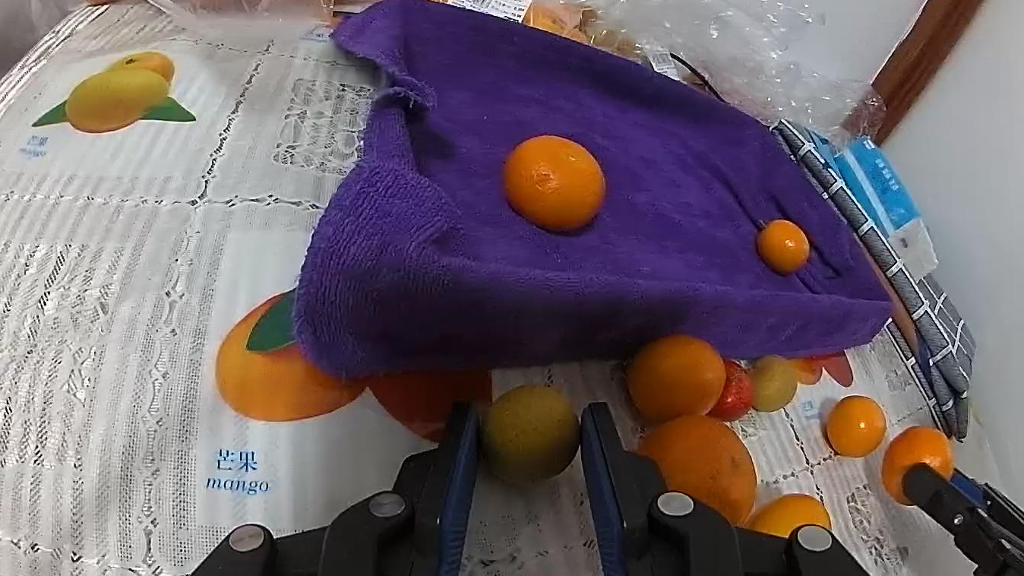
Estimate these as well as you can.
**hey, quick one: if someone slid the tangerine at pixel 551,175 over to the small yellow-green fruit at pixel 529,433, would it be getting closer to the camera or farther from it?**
closer

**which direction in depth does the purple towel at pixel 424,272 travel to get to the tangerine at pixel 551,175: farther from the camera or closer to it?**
farther

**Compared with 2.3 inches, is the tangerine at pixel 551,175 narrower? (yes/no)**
yes

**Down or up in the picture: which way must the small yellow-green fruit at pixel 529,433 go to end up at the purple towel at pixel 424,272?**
up

